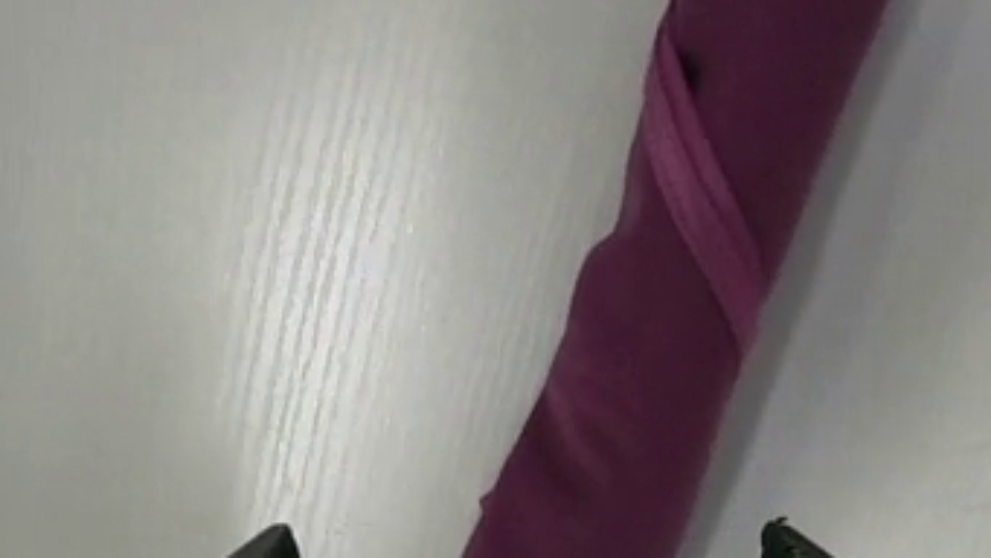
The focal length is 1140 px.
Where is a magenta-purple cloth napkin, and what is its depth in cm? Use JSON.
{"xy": [774, 10], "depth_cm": 21.9}
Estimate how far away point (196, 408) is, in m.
0.300
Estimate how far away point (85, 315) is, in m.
0.300
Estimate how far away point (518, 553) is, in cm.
26.2
